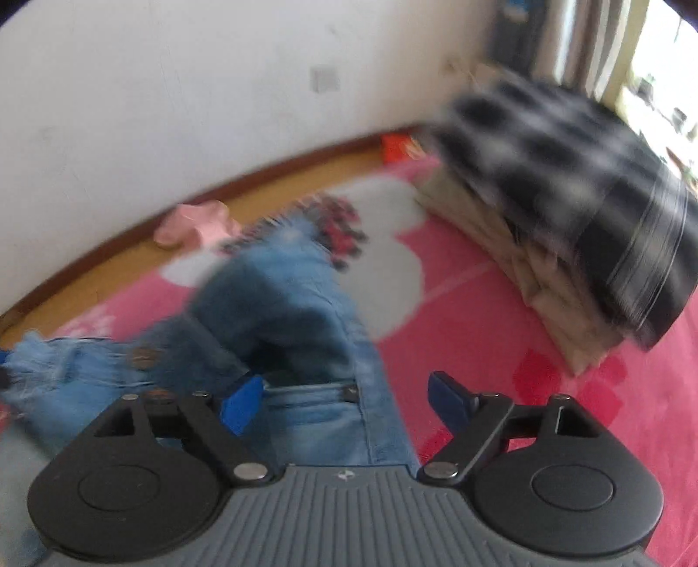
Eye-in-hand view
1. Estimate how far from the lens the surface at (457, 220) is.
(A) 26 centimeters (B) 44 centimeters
A
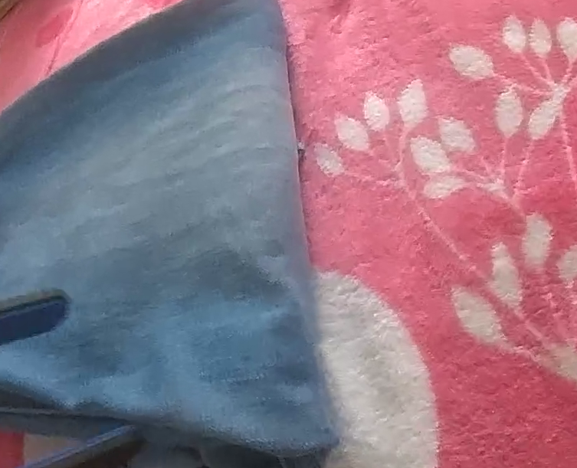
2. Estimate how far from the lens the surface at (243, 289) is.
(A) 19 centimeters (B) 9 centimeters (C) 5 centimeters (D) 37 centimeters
A
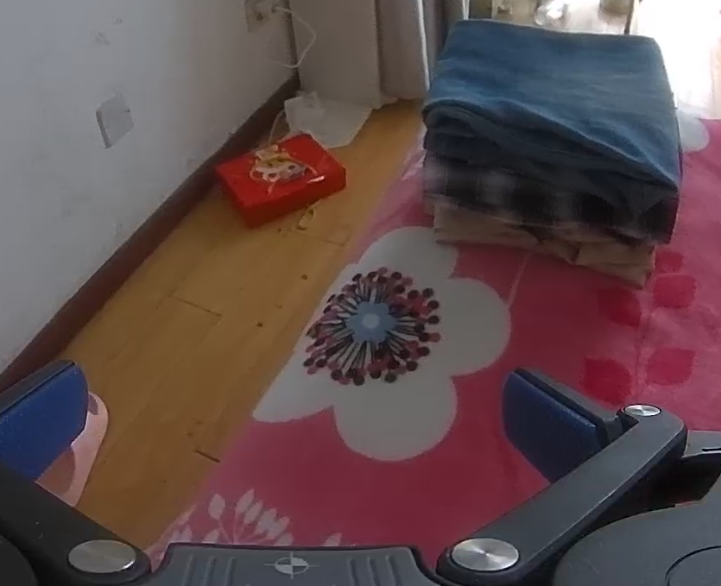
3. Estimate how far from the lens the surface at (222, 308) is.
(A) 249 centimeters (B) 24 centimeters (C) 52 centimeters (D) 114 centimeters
D
